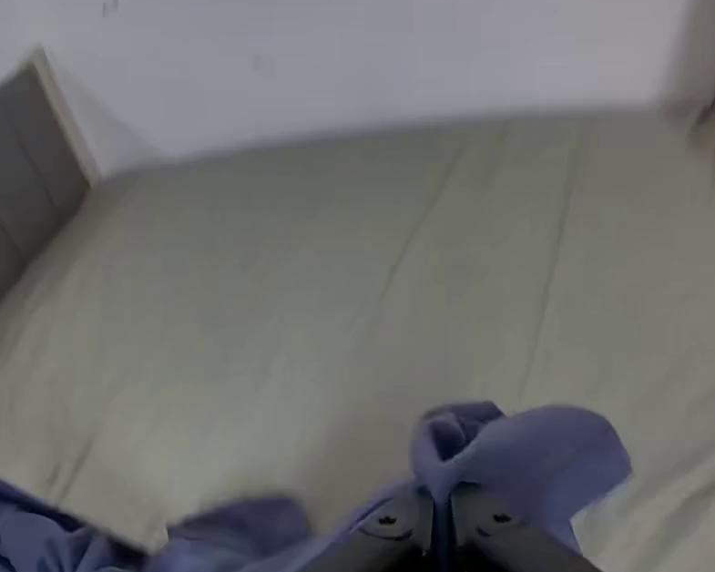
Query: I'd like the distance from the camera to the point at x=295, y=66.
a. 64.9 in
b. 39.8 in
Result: b
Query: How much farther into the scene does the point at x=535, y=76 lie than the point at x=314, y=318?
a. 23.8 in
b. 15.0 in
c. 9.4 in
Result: c
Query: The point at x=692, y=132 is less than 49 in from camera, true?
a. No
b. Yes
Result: b
